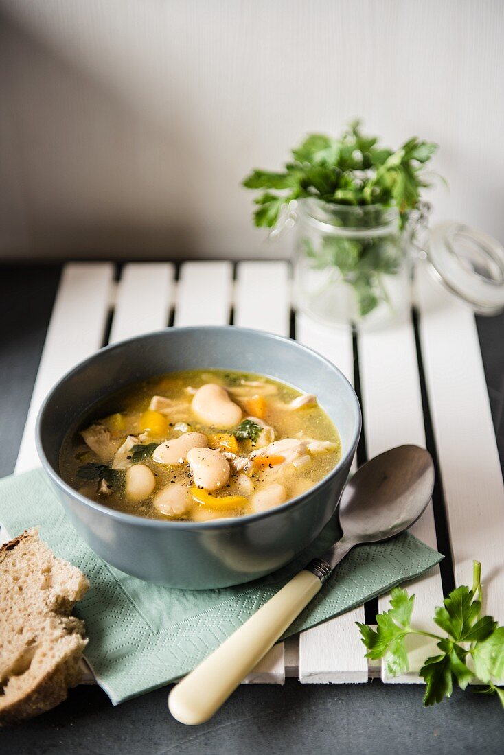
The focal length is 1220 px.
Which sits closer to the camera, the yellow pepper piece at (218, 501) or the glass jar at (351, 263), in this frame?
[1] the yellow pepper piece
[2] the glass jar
1
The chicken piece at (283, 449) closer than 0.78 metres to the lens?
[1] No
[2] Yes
2
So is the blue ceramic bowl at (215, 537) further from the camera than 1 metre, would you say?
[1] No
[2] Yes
1
